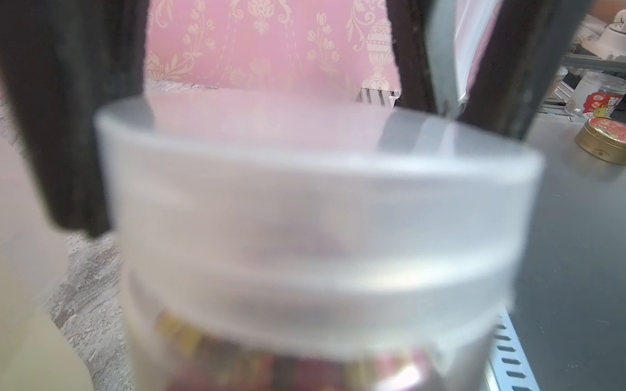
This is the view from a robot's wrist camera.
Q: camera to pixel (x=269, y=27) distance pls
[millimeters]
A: About 629 mm.
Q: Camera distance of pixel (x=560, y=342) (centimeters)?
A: The camera is 34.6 cm from pixel (x=560, y=342).
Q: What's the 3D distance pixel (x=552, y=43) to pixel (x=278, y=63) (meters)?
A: Straight line: 0.695 m.
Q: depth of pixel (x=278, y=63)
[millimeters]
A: 679 mm, roughly.
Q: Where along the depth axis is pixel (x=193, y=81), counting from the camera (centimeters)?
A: Depth: 71.8 cm.
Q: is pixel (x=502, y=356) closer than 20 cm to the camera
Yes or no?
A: no
